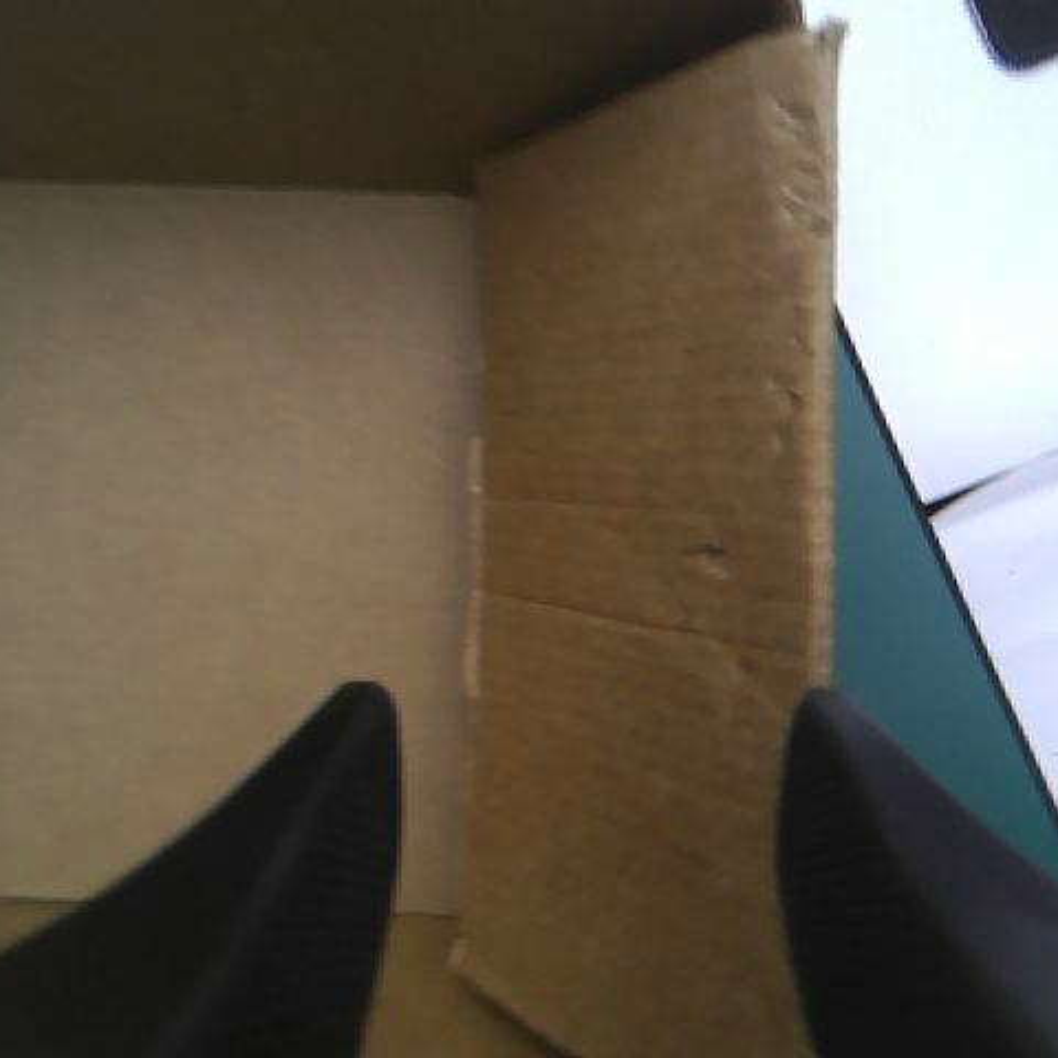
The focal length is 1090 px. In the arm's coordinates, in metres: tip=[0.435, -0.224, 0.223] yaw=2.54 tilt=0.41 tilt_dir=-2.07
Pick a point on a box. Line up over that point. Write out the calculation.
Box: pixel (201, 274)
Going straight down, the gripper lands at: (607, 626)
Gap right in the picture ≈ -0.107 m
Gap up in the picture ≈ 0.089 m
Picture right, in the arm's axes = (cos(yaw), sin(yaw)) = (cos(2.54), sin(2.54)) = (-0.824, 0.566)
Picture up, in the arm's axes = (-sin(yaw), cos(yaw)) = (-0.566, -0.824)
Move = gap right × picture right + gap up × picture up = -0.107 × (-0.824, 0.566) + 0.089 × (-0.566, -0.824) = (0.038, -0.134) m
New position = tip + move = (0.435, -0.224) + (0.038, -0.134) = (0.473, -0.358) m
Length of the move = √(0.038² + (-0.134)²) = 0.139 m
Lined up already (within 0.02 m)? 0.139 ≥ 0.02, so no
